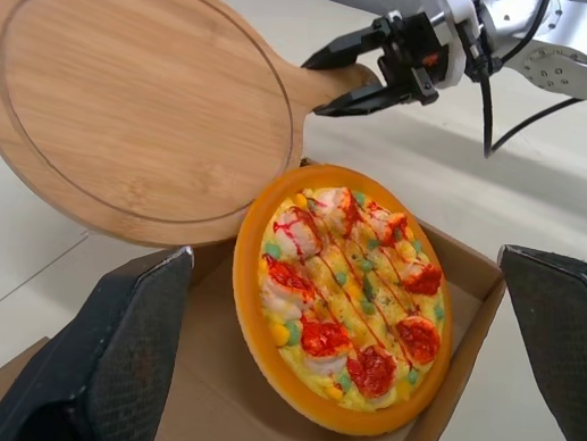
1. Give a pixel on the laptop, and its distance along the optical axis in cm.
Not found.
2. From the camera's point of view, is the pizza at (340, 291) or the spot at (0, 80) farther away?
The pizza at (340, 291).
